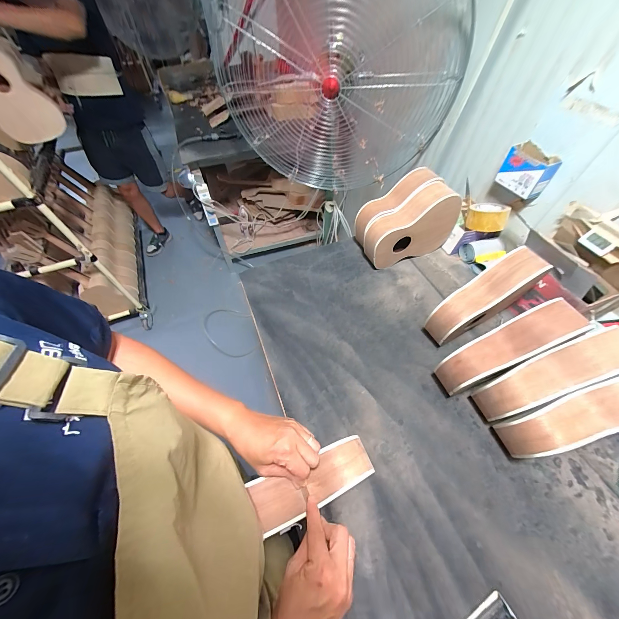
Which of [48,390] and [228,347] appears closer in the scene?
[48,390]

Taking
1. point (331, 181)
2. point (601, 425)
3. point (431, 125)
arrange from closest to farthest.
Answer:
point (601, 425) < point (431, 125) < point (331, 181)

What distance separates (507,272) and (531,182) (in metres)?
0.288

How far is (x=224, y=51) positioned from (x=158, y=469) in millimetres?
2381

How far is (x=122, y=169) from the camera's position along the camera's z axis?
4.762ft

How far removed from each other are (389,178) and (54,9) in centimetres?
123.9

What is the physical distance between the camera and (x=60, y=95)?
1.135 meters

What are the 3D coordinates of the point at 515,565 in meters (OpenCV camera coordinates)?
(0.347, 0.432, 0.442)

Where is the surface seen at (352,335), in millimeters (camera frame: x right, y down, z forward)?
(111, 67, 680)

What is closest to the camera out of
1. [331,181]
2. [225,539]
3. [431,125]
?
[225,539]

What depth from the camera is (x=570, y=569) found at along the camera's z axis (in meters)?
0.436

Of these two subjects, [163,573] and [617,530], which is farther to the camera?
[617,530]

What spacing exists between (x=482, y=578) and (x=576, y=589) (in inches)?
5.81

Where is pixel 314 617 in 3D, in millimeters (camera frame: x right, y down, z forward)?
(5, 321, 274)

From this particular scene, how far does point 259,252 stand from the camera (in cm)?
180.7

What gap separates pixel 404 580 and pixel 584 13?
1.118 m

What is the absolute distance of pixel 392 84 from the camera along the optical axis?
787 millimetres

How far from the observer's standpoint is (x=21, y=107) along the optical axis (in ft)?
3.014

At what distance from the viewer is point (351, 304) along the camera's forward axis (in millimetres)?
730

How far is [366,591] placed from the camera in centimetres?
42.0

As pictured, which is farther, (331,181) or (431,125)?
(331,181)

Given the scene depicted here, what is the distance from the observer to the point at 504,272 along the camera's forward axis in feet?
1.811

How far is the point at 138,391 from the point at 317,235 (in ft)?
5.640
